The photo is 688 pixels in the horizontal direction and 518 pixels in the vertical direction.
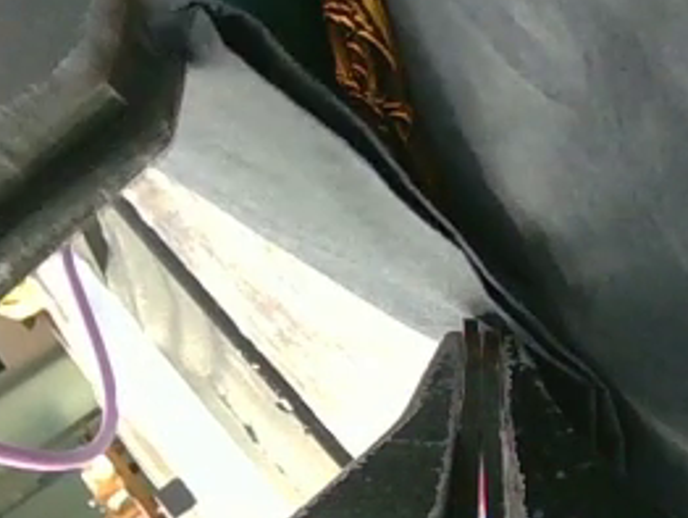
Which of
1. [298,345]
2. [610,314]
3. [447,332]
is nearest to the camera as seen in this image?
[610,314]

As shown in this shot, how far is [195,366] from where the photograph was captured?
41.9cm

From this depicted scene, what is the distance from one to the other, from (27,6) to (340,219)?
4.9cm

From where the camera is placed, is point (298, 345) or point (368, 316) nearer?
point (368, 316)

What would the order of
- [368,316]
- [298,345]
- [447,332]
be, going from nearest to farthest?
1. [447,332]
2. [368,316]
3. [298,345]

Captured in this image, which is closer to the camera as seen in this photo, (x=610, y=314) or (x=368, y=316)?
(x=610, y=314)

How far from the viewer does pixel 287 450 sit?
366 millimetres

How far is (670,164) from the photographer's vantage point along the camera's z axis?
0.087 m

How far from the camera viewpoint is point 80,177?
0.376 feet

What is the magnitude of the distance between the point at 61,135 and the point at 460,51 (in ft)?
0.137

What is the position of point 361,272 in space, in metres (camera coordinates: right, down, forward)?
(0.003, 0.002, 0.155)

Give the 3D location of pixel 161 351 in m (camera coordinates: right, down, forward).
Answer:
(-0.077, 0.039, 0.465)

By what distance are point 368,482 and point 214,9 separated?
6.0 centimetres

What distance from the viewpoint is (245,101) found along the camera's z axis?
0.130 m

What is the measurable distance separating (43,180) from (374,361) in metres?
0.112

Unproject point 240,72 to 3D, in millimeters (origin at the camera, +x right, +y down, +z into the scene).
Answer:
(-12, -22, 123)

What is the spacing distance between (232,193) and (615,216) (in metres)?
0.073

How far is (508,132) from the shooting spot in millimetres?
108

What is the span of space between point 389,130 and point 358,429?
156mm

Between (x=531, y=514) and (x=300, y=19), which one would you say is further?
(x=300, y=19)

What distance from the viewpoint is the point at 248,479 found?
489 millimetres

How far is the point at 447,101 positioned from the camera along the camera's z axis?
114mm

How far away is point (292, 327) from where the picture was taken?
259 millimetres
